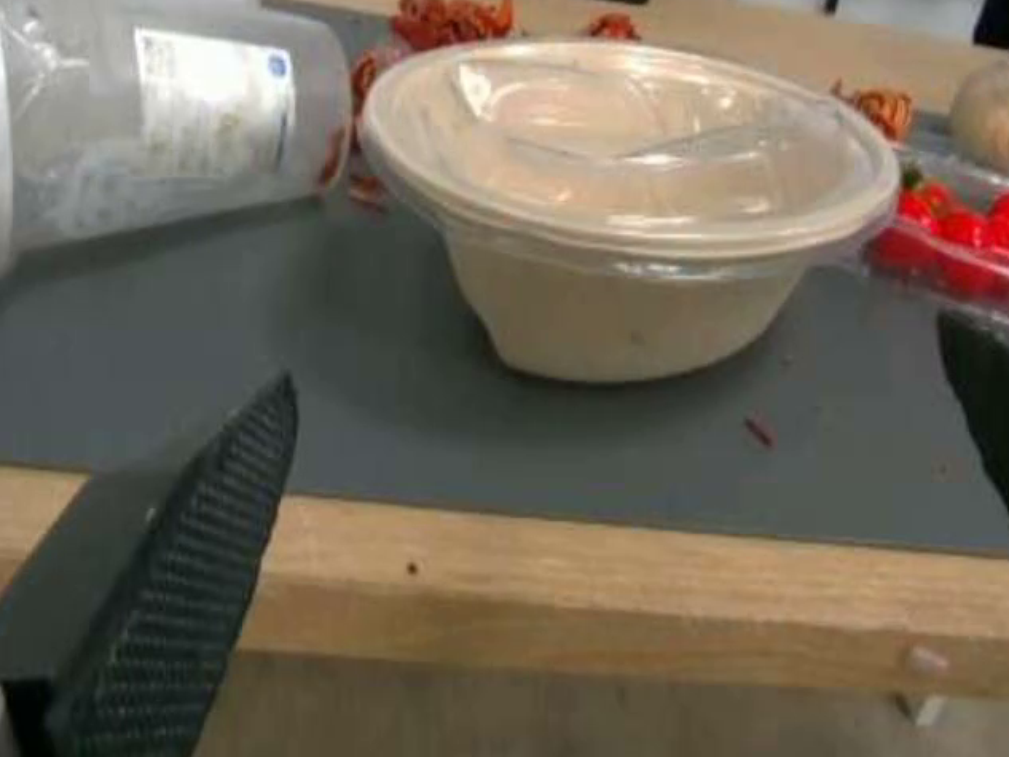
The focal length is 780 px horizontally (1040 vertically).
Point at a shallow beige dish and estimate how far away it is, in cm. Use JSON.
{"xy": [630, 201], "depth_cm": 23.6}
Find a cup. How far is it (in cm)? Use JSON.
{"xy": [72, 102], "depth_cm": 25.2}
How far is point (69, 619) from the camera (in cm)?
7.5
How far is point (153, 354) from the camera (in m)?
0.264
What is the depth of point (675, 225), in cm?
22.4
